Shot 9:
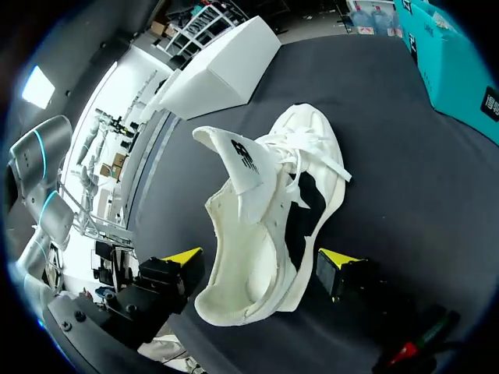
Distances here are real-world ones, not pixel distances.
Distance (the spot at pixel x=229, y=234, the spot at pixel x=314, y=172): 4.2 inches
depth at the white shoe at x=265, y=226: 4.3 inches
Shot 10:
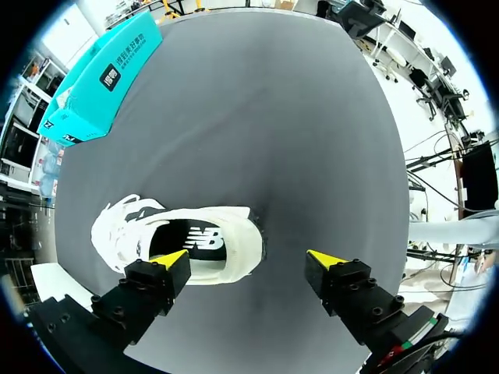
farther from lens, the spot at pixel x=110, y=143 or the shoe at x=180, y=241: the spot at pixel x=110, y=143
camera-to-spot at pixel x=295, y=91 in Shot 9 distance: 11.2 inches
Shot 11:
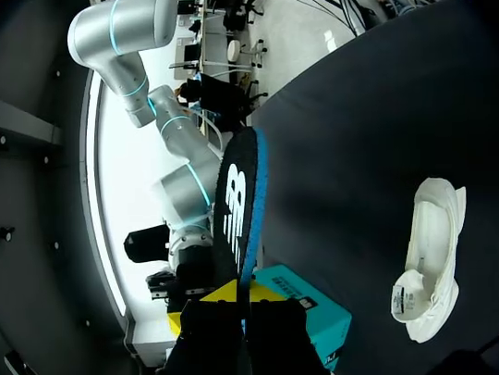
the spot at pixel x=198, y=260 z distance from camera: 9.4 inches
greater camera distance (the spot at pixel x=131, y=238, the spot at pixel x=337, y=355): the spot at pixel x=131, y=238
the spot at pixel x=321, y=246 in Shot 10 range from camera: 8.6 inches
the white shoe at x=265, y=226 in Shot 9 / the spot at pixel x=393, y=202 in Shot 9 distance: 6.2 inches
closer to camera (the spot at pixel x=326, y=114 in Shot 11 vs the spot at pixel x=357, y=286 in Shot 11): the spot at pixel x=357, y=286 in Shot 11
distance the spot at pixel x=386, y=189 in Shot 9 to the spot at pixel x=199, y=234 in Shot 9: 13.4 inches
